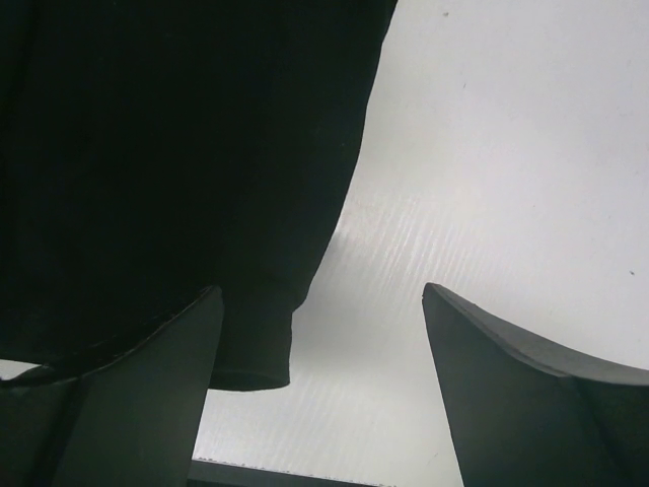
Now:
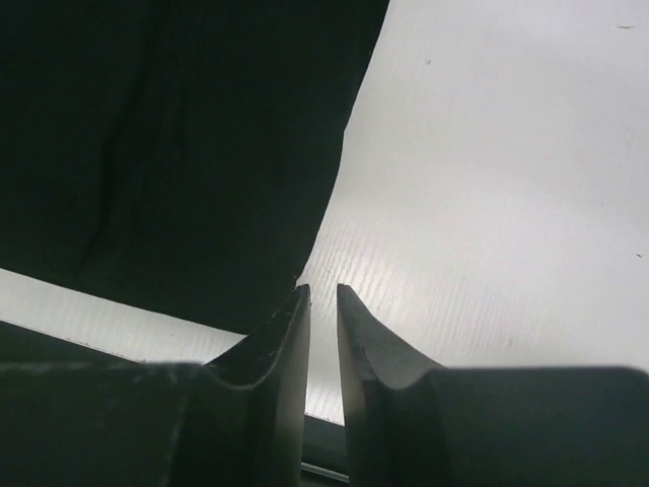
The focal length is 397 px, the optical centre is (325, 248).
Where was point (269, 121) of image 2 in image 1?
[216, 90]
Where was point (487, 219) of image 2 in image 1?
[489, 234]
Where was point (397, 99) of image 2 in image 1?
[400, 66]
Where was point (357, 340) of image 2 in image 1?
on the gripper
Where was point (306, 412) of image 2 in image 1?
[262, 467]
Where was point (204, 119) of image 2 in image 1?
[107, 79]
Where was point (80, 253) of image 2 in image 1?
out of view
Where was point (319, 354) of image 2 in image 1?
[280, 402]
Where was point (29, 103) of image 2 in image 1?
out of view
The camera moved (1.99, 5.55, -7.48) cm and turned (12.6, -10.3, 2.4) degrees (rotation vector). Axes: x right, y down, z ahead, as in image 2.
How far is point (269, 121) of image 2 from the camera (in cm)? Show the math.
Match in image 1: (216, 90)
Lens distortion: small
With the camera's turn undone = (216, 90) rotated by (-12.6, 10.3, -2.4) degrees = (290, 191)
Shift in y = 191 - 121 = 70 px
Pixels from centre = 191 - 248 = -57 px
Depth = (focal length * move down - pixels from centre * move ahead) / shift = (397 * 5.55 - (-57) * (-7.48)) / 70 = (2203.35 - 426.36) / 70 = 1776.99 / 70 = 25.4 cm
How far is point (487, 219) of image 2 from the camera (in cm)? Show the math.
Match in image 1: (489, 234)
Lens distortion: small
With the camera's turn undone = (489, 234) rotated by (-12.6, 10.3, -2.4) degrees = (585, 316)
Shift in x = 585 - 487 = 98 px
Pixels from centre = 585 - 325 = 260 px
Depth = (focal length * move right - pixels from centre * move ahead) / shift = (397 * 1.99 - 260 * (-7.48)) / 98 = (790.03 - (-1944.8)) / 98 = 2734.83 / 98 = 27.9 cm
